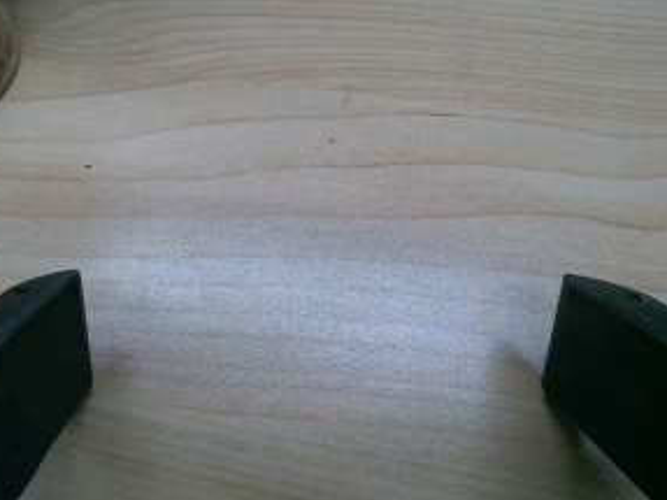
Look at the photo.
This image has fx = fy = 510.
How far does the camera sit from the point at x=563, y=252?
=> 16.3 cm
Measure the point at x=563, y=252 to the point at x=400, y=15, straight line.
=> 11.8 cm
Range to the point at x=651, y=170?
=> 18.3 cm
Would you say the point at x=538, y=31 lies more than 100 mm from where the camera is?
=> yes
